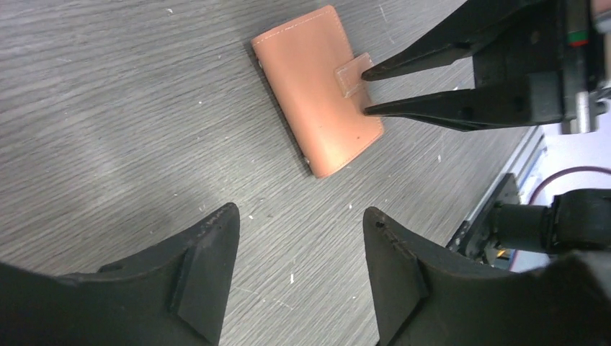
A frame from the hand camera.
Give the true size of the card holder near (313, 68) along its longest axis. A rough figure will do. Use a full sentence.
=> The estimate for the length of the card holder near (313, 68) is 103 mm.
